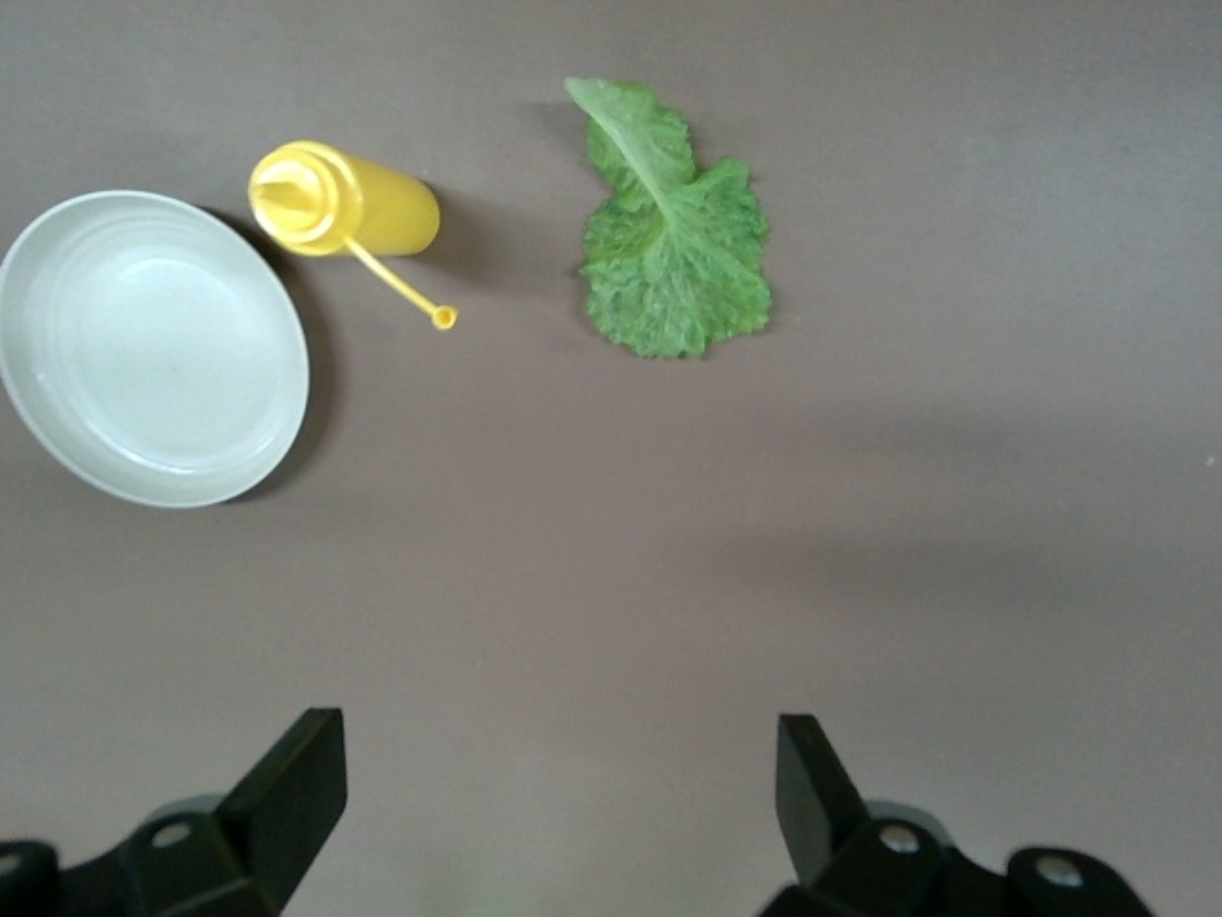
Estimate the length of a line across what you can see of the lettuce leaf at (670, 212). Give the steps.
True size ≈ 14.3 cm
Endpoints: (662, 104), (682, 355)
Size in pixels = √((682 - 662)² + (355 - 104)²) = 252 px
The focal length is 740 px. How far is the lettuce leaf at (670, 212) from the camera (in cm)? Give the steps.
Distance = focal length · true size / size in pixels = 740 · 14.3 / 252 = 42.0 cm
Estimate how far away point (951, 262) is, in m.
0.443
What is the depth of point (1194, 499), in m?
0.478
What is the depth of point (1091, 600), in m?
0.501
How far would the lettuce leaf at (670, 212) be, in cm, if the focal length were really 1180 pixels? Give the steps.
Distance = focal length · true size / size in pixels = 1180 · 14.3 / 252 = 67.0 cm
